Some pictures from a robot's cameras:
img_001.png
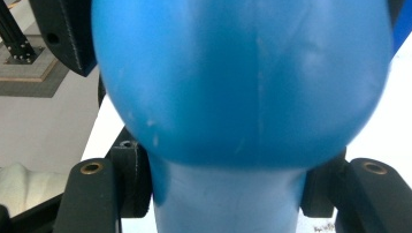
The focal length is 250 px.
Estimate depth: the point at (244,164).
Around 56 mm.
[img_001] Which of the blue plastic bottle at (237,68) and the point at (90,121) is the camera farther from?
The point at (90,121).
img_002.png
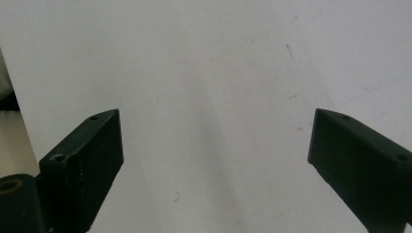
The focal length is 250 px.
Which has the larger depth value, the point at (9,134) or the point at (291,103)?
The point at (9,134).
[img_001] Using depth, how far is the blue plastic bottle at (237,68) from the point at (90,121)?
Around 1234 mm.
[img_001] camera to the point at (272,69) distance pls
Around 47 mm.
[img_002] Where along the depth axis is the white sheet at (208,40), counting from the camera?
Around 217 mm.
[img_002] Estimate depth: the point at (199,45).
Around 216 mm.
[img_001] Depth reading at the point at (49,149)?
Around 1043 mm.
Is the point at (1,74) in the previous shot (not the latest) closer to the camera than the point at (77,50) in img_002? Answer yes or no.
No.
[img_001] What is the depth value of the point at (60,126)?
Around 1129 mm.
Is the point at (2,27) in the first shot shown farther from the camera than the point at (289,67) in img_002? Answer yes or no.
Yes.
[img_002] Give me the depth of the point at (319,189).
Around 208 mm.
